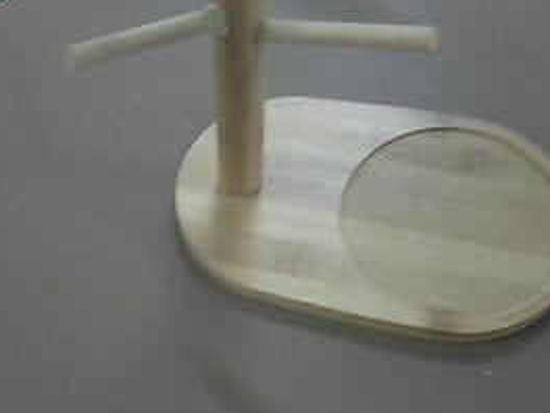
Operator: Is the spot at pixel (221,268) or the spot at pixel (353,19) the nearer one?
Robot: the spot at pixel (221,268)
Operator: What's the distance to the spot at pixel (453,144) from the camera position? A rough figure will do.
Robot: 55 cm
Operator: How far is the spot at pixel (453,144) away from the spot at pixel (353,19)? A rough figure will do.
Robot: 11 cm
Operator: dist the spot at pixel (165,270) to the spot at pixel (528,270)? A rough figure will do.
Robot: 19 cm
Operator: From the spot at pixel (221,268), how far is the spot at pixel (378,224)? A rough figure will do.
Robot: 9 cm
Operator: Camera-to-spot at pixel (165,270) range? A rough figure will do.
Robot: 51 cm
